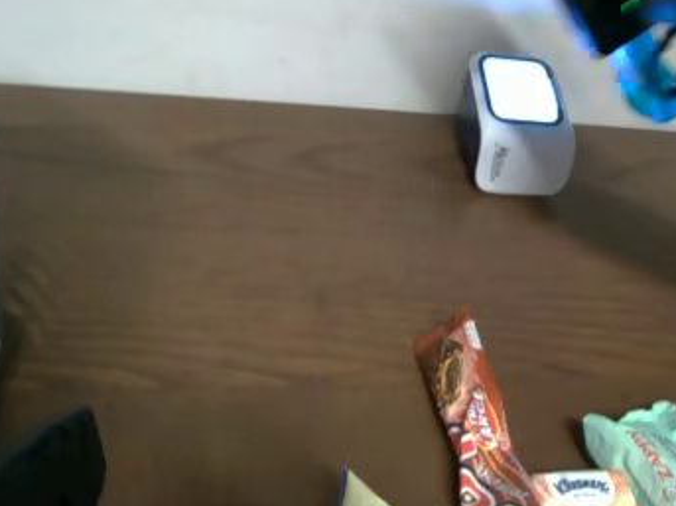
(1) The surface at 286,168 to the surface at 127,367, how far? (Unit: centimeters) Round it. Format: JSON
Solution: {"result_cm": 23}
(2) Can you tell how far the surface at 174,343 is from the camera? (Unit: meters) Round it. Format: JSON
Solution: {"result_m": 0.40}
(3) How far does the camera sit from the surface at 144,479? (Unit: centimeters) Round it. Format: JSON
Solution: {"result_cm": 34}
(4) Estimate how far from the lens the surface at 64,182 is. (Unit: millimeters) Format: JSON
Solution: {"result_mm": 509}
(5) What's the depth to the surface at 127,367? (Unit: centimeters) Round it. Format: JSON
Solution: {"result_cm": 39}
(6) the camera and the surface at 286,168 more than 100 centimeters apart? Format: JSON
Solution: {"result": false}
